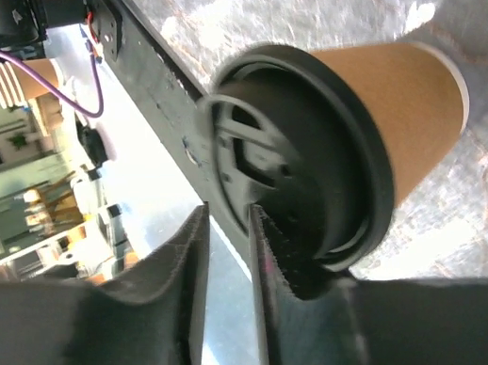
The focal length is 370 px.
> i need the depth for the black lid at pixel column 295, row 143
I need it in centimetres.
10.7 centimetres
> Could a parallel gripper set to 4.8 centimetres close around the black lid at pixel column 295, row 143? (Y/N)
N
